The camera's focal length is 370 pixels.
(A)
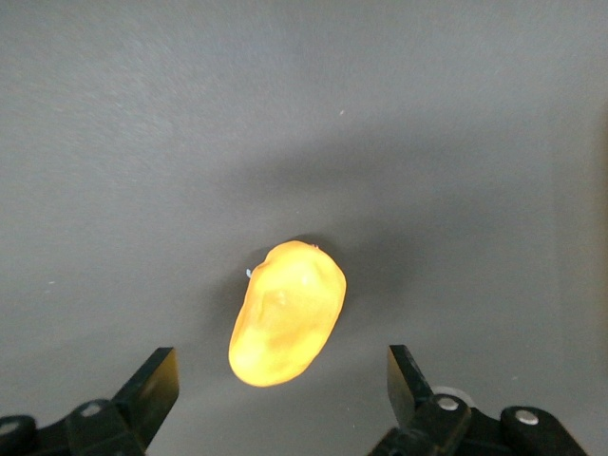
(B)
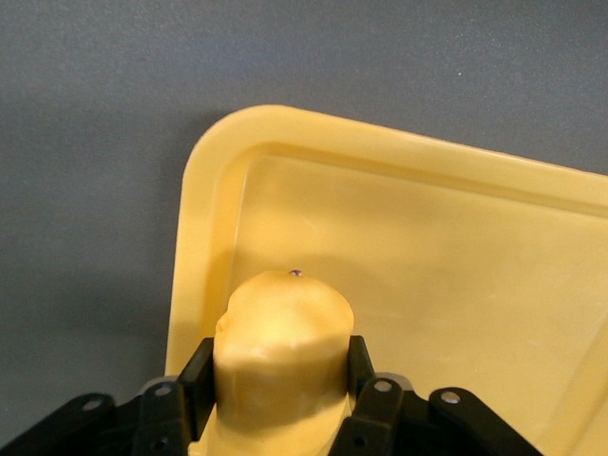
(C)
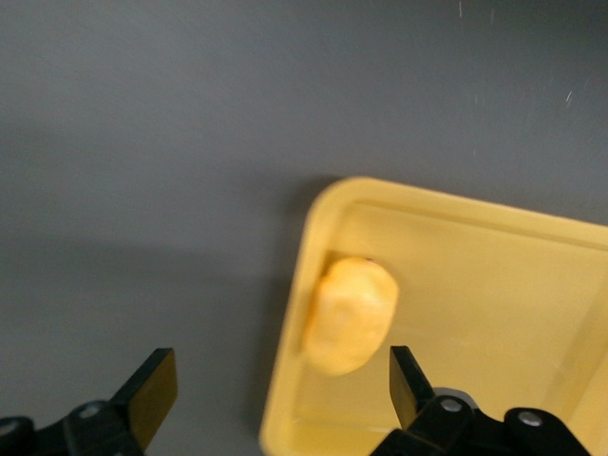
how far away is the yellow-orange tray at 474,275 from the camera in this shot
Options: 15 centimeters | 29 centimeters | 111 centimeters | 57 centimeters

29 centimeters

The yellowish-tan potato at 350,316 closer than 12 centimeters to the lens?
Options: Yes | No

No

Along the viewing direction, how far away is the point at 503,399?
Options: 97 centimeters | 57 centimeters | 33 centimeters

33 centimeters

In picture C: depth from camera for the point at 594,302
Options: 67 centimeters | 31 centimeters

31 centimeters

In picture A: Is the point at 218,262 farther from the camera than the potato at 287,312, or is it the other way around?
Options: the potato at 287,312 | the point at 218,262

the point at 218,262

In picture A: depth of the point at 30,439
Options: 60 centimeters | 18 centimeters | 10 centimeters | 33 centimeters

10 centimeters

